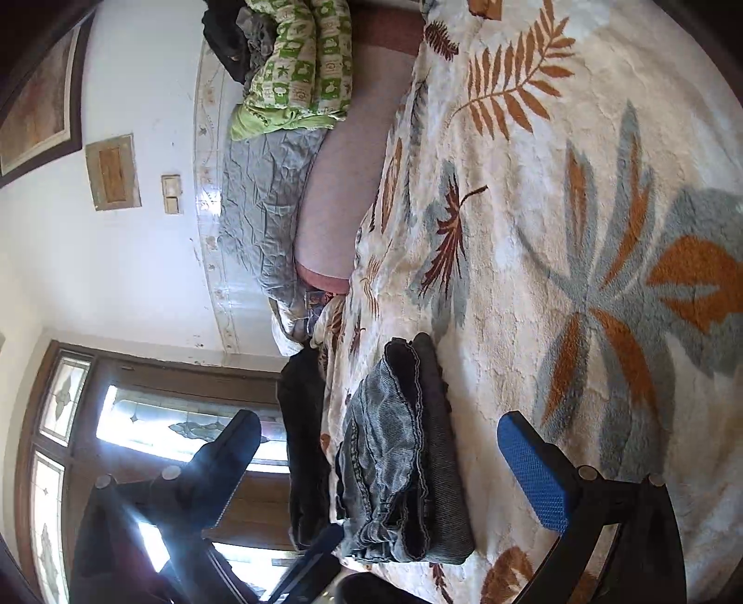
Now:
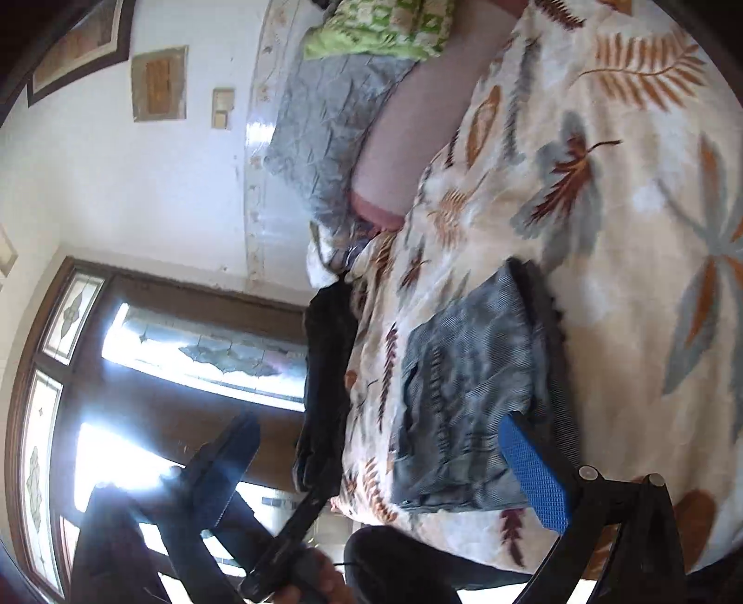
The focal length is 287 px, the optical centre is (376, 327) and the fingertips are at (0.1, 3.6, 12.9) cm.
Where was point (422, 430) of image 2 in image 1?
[351, 496]
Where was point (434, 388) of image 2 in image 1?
[353, 460]
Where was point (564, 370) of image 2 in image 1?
[451, 440]
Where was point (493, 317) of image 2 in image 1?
[382, 399]
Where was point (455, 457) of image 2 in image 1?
[373, 519]
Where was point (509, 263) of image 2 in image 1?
[388, 348]
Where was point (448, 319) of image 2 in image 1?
[357, 399]
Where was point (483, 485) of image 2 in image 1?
[393, 543]
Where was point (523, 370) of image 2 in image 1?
[409, 445]
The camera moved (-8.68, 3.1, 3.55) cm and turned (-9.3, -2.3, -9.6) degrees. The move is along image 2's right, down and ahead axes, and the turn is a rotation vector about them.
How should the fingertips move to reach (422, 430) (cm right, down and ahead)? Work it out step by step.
Match in image 1: (351, 496)
Lens distortion: too large to triangulate
Depth by eye ≈ 27.3 cm
Right of the camera ≈ 4.7 cm
Down from the camera ≈ 10.3 cm
From the fingertips = (right, down, depth) - fingertips = (4.7, 10.3, 27.3) - (0.1, 3.6, 12.9) = (4.6, 6.7, 14.4) cm
If I closed now, would that point be between the fingertips? no
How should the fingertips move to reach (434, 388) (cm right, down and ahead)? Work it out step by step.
Match in image 1: (353, 460)
Lens distortion: small
With the camera's turn undone = (353, 460) rotated by (9.3, 2.3, 9.6) degrees = (349, 402)
Disparity in x = 349 - 434 = -85 px
Pixels from centre = 349 - 376 = -27 px
Depth = (focal length · move right - pixels from centre · move ahead) / disparity = (287 · (-8.68) - (-27) · 3.55) / (-85) = (-2491.16 - (-95.85)) / (-85) = -2395.31 / (-85) = 28.2 cm
Right of the camera ≈ 5.8 cm
Down from the camera ≈ 6.1 cm
From the fingertips = (right, down, depth) - fingertips = (5.8, 6.1, 28.2) - (0.1, 3.6, 12.9) = (5.7, 2.5, 15.3) cm
If I closed now, would that point be between the fingertips? no
